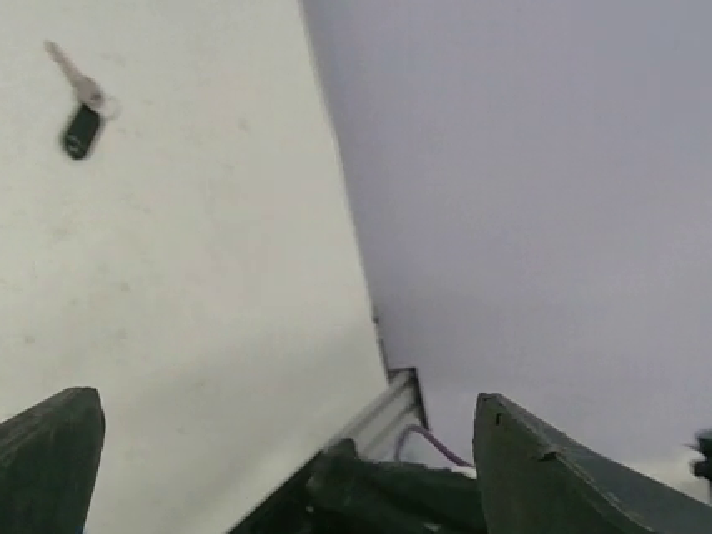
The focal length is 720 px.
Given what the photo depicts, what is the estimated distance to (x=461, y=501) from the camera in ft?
0.852

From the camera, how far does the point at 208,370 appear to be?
1.845ft

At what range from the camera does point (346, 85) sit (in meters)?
0.893

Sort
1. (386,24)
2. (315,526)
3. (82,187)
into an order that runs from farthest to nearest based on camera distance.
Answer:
(386,24) → (315,526) → (82,187)

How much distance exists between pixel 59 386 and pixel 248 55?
0.392 metres

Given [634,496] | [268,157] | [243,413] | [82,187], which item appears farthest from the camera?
[268,157]

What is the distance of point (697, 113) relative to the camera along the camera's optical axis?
757 mm

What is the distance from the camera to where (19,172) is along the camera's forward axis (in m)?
0.429

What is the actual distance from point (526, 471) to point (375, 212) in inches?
31.46

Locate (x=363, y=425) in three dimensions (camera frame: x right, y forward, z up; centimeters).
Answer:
(0.7, 77.9, -17.3)

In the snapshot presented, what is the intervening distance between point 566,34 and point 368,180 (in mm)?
273

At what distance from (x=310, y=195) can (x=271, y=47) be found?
0.501 feet

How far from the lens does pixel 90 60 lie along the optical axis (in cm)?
50.1

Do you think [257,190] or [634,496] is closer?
[634,496]

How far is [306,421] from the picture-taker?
683 millimetres

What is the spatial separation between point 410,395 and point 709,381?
13.27 inches

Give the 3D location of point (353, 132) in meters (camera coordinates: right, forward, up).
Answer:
(-0.005, 0.901, 0.164)

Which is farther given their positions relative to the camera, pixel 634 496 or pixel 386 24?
pixel 386 24

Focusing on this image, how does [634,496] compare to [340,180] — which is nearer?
[634,496]

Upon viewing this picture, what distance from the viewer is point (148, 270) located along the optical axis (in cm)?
51.8

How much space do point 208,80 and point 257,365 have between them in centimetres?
25.1

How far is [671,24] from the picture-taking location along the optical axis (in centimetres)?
75.2

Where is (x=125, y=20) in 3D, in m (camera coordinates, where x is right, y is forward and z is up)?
(-0.174, 0.543, 0.184)
